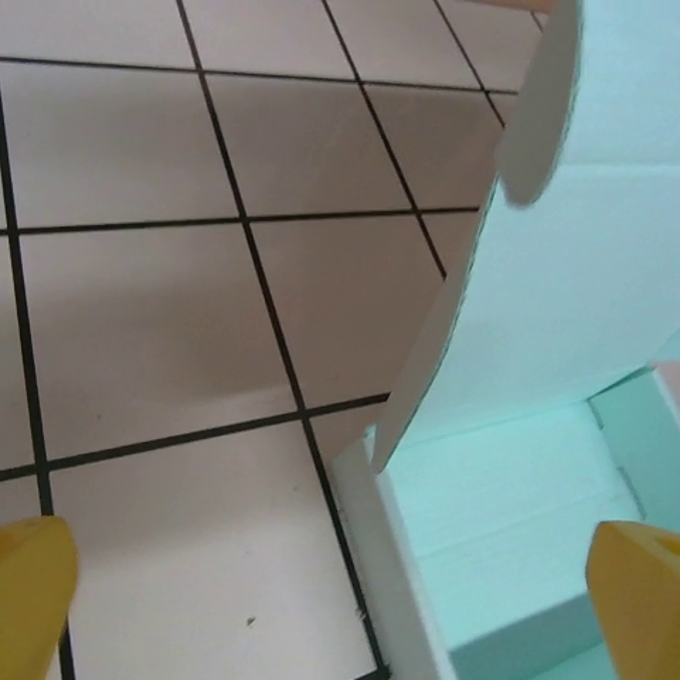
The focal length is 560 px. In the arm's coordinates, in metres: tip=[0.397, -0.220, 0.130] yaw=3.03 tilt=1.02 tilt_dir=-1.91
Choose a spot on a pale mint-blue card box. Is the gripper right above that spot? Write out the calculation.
Pale mint-blue card box: pixel (560, 454)
Going straight down, the gripper lands at: (208, 606)
Gap right in the picture ~ 0.161 m
Gap up in the picture ~ 0.071 m
Picture right, in the arm's axes = (cos(yaw), sin(yaw)) = (cos(3.03), sin(3.03)) = (-0.994, 0.111)
Picture up, in the arm's axes = (-sin(yaw), cos(yaw)) = (-0.111, -0.994)
Move = gap right * picture right + gap up * picture up = 0.161 * (-0.994, 0.111) + 0.071 * (-0.111, -0.994) = (-0.168, -0.053) m
Goal = tip + move = (0.397, -0.220) + (-0.168, -0.053) = (0.229, -0.273) m
Distance to move = sqrt((-0.168)**2 + (-0.053)**2) = 0.176 m
Lined up (within 0.02 m)? 0.176 >= 0.02, so no
